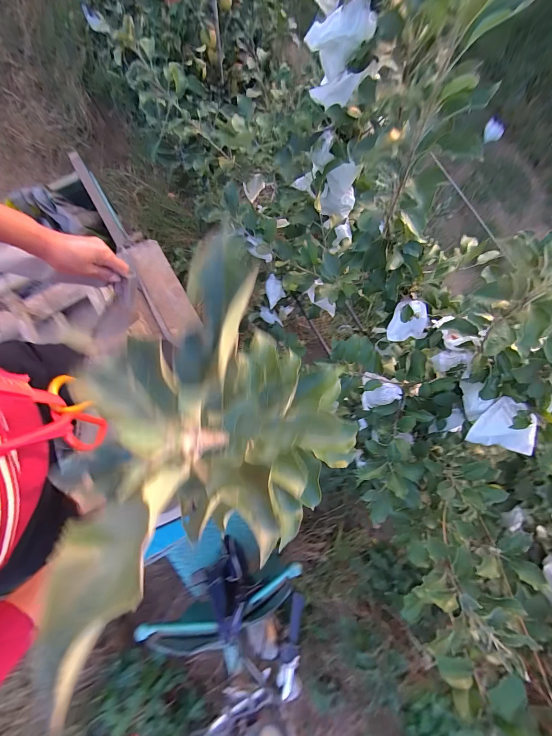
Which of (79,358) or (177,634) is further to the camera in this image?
(177,634)

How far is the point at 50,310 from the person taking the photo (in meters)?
1.026

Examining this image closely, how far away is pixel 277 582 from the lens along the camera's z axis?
3.921 ft

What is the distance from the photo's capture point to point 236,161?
118.9 centimetres

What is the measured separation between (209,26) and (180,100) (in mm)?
342

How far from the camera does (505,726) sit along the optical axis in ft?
1.761

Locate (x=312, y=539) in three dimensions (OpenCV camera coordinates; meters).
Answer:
(0.198, 0.932, 1.623)

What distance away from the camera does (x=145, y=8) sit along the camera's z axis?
1330 mm

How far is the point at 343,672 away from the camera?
5.073 ft

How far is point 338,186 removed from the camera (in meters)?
0.897

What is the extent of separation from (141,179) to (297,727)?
3393 mm

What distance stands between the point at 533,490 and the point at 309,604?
1.274 metres

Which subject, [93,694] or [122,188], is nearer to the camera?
[93,694]

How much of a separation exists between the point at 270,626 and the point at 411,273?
5.169ft

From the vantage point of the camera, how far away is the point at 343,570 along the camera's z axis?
1.565m

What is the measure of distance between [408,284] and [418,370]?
23.2cm

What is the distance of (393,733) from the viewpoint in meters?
1.470

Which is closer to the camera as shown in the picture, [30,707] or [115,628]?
[30,707]

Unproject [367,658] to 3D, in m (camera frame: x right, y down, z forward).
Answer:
(0.312, 0.983, 1.009)

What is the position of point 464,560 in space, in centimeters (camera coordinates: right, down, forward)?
(38.2, 39.0, 60.7)

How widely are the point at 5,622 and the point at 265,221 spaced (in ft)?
4.095

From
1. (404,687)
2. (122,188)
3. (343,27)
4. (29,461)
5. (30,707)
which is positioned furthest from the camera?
(122,188)

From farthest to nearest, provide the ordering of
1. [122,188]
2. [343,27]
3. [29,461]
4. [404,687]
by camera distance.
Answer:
[122,188], [404,687], [343,27], [29,461]
